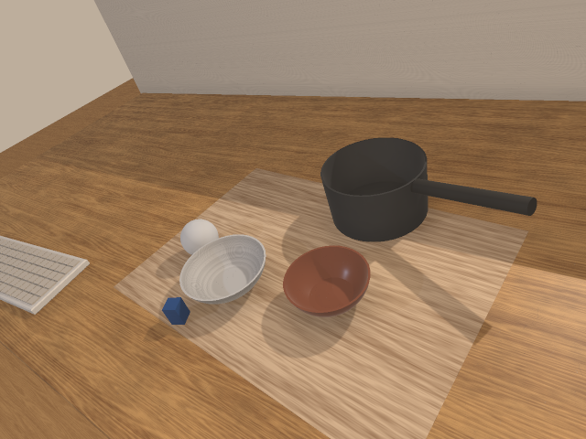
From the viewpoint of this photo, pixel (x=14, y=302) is 75cm away.
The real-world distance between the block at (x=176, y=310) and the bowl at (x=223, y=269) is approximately 12cm.
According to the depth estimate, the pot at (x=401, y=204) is 61cm from the camera.
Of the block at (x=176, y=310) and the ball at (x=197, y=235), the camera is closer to the block.
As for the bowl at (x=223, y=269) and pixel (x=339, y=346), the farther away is the bowl at (x=223, y=269).
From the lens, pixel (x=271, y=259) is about 69cm away.
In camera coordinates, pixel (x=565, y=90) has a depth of 82cm.
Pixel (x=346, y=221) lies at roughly 66cm from the camera.
